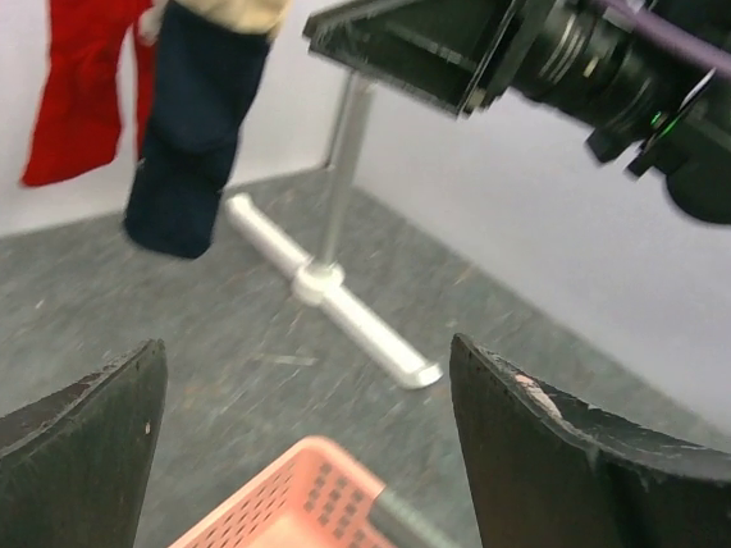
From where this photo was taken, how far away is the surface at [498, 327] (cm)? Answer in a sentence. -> The surface at [498, 327] appears at a camera distance of 71.9 cm.
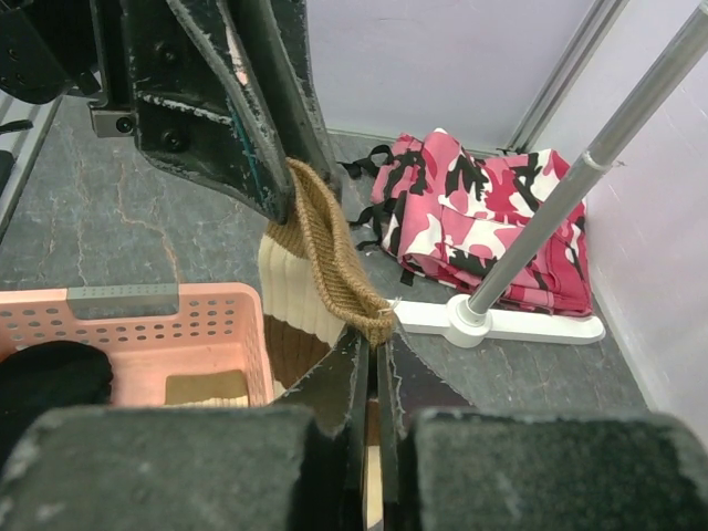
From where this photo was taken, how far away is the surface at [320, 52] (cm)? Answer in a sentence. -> The surface at [320, 52] appears at a camera distance of 70.5 cm.
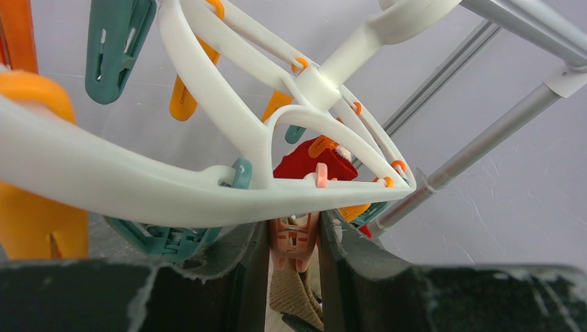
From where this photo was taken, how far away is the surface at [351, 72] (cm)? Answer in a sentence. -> The surface at [351, 72] appears at a camera distance of 14.8 cm.
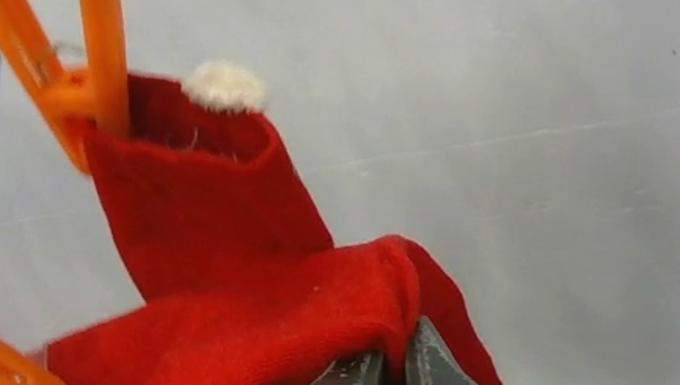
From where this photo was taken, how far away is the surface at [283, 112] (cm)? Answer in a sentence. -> The surface at [283, 112] appears at a camera distance of 42.1 cm.
